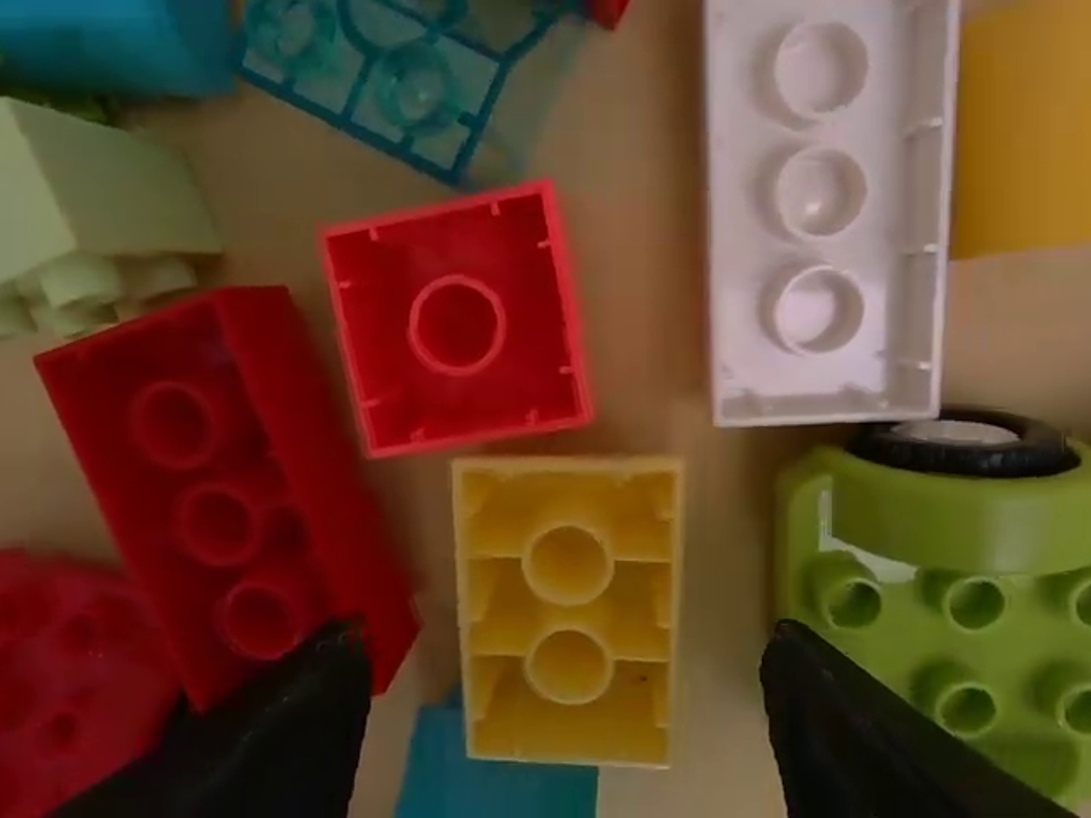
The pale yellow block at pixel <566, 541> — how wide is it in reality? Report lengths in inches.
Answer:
Looks like 1.3 inches.
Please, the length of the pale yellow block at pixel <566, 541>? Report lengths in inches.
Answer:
Probably 1.8 inches.
